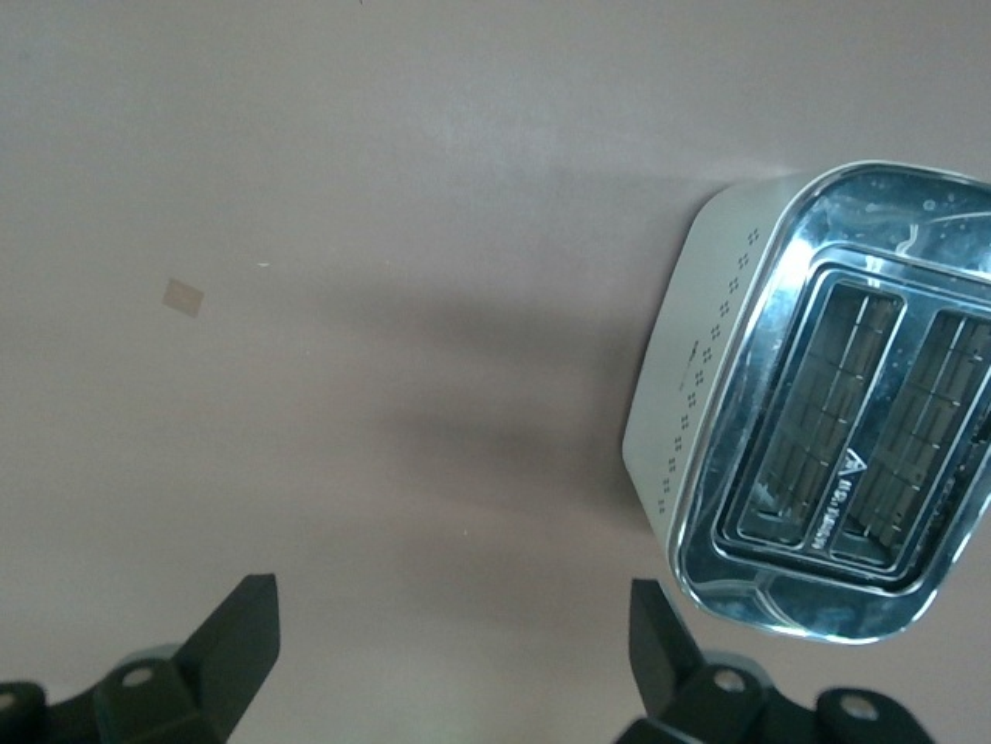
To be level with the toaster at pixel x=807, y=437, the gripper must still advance 165mm.
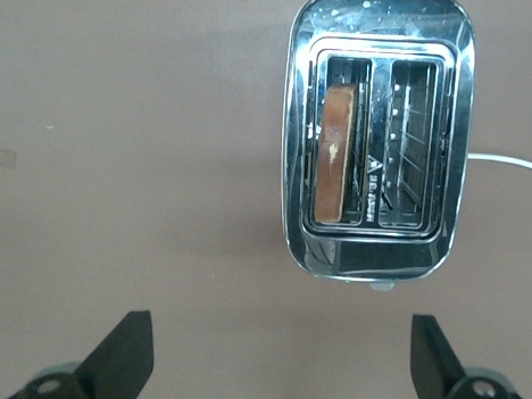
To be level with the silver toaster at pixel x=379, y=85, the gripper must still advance 206mm.
